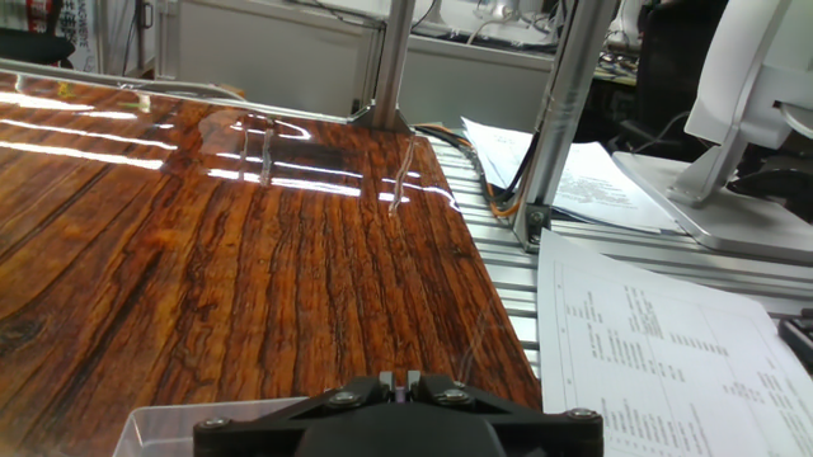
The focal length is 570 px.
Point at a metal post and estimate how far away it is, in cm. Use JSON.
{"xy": [588, 19], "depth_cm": 49.6}
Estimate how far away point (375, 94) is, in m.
0.804
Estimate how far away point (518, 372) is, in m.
0.386
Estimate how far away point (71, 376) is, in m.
0.310
